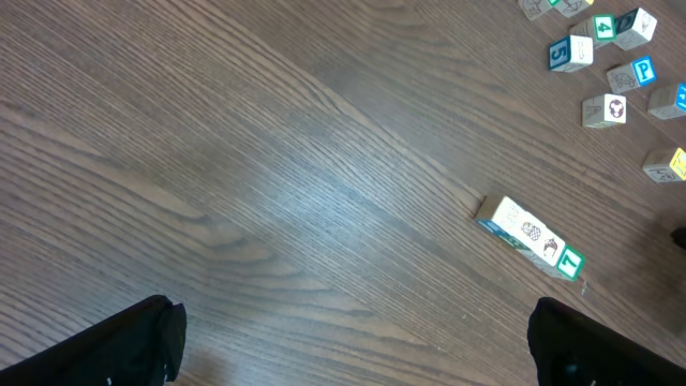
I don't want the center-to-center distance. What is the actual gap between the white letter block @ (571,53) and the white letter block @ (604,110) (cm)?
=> 3.6
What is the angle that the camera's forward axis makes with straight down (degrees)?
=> 15
